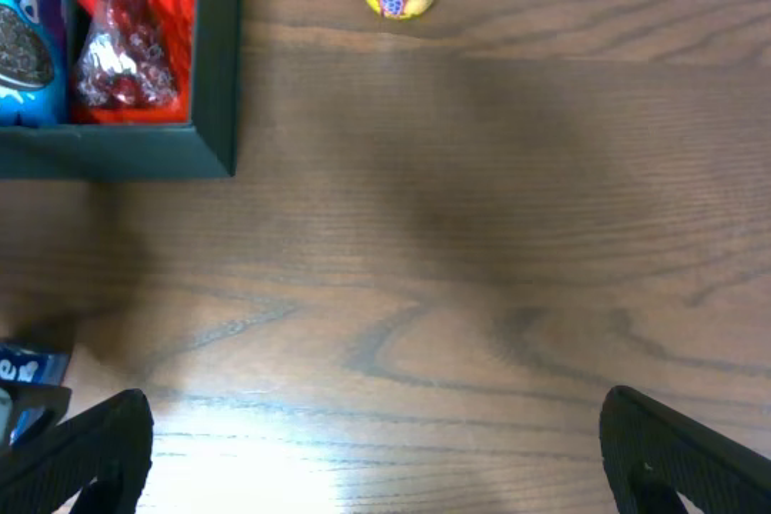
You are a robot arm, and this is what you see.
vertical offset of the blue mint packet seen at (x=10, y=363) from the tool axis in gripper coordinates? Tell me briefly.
Go 9.4 cm down.
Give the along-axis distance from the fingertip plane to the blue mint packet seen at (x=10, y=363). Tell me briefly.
Estimated 13.9 cm.
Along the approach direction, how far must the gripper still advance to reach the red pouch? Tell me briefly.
Looks like 23.5 cm.
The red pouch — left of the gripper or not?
yes
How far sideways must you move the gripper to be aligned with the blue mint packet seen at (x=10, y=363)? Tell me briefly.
20.6 cm left, approximately.
